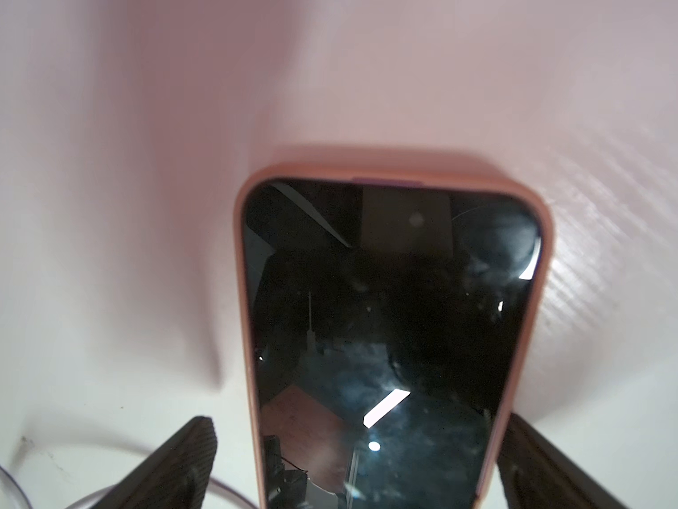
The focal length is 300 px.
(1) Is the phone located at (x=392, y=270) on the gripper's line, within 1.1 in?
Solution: no
